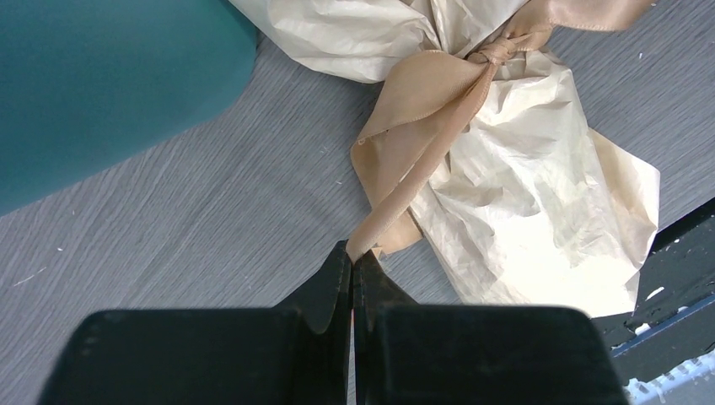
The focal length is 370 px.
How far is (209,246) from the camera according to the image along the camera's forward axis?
0.822 feet

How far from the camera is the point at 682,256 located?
24.0 cm

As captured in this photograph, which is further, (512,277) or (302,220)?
(302,220)

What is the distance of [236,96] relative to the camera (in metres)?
0.19

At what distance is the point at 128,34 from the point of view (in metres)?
0.09

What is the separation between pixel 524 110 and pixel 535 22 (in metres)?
0.04

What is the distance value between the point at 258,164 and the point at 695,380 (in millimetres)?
373

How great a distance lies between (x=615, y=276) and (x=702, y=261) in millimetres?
120

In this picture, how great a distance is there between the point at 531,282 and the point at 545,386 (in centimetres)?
15.9

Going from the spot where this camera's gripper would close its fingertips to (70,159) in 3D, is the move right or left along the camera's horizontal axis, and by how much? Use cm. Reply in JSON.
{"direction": "left", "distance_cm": 6.8}

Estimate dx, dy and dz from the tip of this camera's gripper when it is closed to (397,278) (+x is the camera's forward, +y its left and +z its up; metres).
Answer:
(0.106, -0.031, -0.035)

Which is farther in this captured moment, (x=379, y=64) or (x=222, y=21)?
(x=379, y=64)

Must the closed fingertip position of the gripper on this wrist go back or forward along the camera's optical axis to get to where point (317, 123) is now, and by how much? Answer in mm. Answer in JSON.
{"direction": "forward", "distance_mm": 61}

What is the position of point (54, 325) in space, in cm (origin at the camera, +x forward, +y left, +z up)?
(28.9, 24.3, -9.9)

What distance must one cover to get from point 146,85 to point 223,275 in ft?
0.60

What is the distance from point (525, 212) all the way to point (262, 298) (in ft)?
0.64

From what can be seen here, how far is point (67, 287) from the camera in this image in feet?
0.89

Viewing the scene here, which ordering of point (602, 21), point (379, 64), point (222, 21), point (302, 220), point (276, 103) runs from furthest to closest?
point (302, 220) > point (276, 103) > point (379, 64) > point (222, 21) > point (602, 21)

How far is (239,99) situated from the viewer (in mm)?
206

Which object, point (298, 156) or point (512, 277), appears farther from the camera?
point (298, 156)

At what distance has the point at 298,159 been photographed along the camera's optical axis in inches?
8.69

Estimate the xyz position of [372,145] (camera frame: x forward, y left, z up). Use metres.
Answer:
(0.188, -0.008, 0.029)

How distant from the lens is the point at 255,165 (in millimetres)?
224

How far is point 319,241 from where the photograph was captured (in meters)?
0.25

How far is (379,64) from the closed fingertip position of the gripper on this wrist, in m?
0.08

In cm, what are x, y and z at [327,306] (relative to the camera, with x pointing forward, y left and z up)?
(8.1, 0.7, -2.3)

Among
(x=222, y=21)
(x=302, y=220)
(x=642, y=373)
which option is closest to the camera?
(x=222, y=21)
